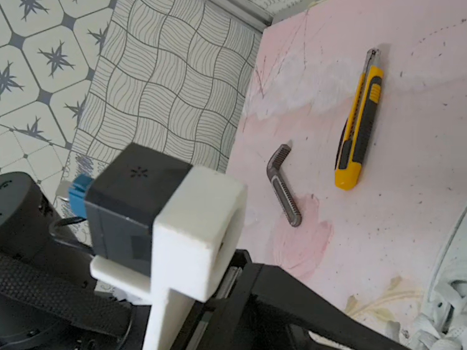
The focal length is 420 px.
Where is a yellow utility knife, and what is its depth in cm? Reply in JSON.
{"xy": [355, 132], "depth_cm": 47.1}
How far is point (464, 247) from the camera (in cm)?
29.2
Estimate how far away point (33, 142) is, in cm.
63.7
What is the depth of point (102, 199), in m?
0.127
